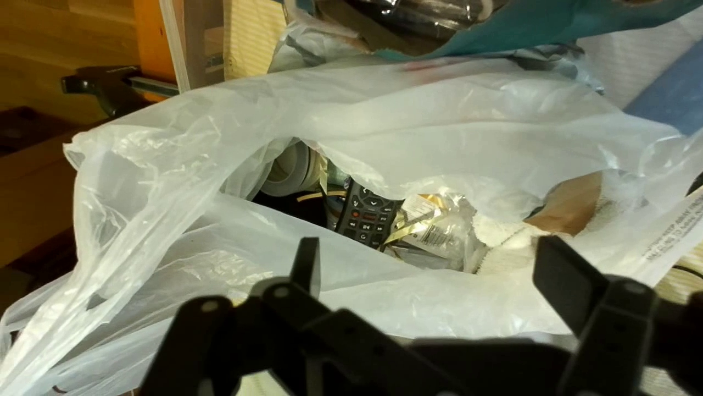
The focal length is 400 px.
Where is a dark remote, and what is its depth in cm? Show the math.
Location: (364, 224)
Edge pixels: (343, 205), (392, 226)
Size in the image = √((392 − 343)² + (226 − 205)²) = 53 px
True size ≈ 4.9 cm
Distance from the camera = focal length × true size ÷ size in the image = 400 × 4.9 ÷ 53 = 37.0 cm
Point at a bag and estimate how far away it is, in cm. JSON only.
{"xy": [484, 130], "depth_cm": 20.7}
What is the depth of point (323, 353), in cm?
9.0
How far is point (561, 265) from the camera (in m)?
0.139
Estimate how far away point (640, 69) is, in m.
0.462
